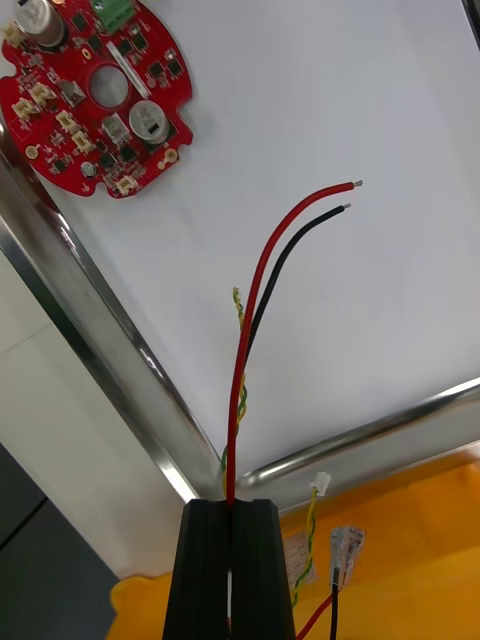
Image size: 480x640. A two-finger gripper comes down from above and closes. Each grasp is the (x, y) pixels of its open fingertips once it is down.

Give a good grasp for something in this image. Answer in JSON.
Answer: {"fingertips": [[227, 261], [297, 305]]}

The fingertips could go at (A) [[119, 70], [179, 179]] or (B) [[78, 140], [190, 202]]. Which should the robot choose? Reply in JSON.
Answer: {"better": "A", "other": "misses"}

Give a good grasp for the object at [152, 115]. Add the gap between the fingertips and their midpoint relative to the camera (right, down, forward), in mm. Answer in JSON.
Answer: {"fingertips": [[123, 152], [182, 96]], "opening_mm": 38, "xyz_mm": [-38, -92, 186]}

